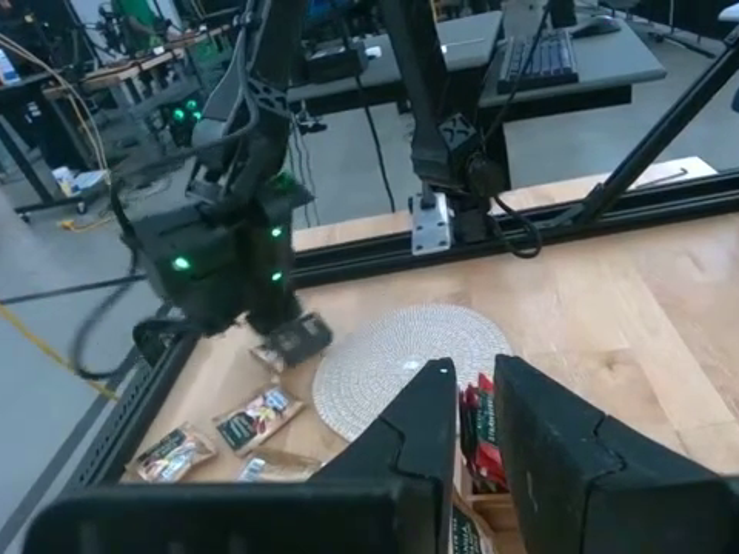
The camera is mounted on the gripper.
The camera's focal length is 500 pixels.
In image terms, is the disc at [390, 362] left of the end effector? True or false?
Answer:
true
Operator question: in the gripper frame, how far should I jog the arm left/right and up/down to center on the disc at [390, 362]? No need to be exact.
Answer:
4 cm to the left; 20 cm down
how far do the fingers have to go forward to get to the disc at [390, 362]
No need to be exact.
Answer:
~35 cm
